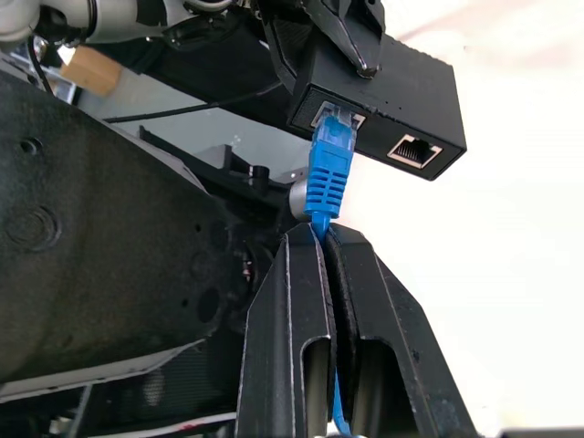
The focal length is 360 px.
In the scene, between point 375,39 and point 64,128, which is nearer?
point 375,39

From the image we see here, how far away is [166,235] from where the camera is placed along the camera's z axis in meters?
0.26

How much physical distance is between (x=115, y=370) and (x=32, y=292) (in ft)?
0.27

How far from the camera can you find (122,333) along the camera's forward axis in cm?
23.2

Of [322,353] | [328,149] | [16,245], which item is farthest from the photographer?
[16,245]

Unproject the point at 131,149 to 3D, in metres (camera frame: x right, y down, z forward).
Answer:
(-0.108, -0.048, 0.249)

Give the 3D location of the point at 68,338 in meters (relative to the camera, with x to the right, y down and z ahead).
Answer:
(-0.126, 0.069, 0.205)

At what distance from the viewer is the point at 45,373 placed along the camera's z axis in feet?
0.67

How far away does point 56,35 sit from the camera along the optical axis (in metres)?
0.24

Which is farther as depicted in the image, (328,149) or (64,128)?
(64,128)

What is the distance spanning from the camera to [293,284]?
0.224ft

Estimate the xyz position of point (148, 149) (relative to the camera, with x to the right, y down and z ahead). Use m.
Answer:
(-0.103, -0.051, 0.266)

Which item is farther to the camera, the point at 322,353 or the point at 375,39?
the point at 375,39

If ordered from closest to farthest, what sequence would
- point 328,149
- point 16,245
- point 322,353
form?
1. point 322,353
2. point 328,149
3. point 16,245

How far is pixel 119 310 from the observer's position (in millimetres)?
228

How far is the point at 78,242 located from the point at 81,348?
64mm

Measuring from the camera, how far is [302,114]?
122 mm

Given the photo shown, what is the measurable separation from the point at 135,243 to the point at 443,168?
7.61 inches

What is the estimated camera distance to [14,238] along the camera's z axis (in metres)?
0.19

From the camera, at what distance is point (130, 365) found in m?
0.24

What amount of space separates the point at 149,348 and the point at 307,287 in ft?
0.74
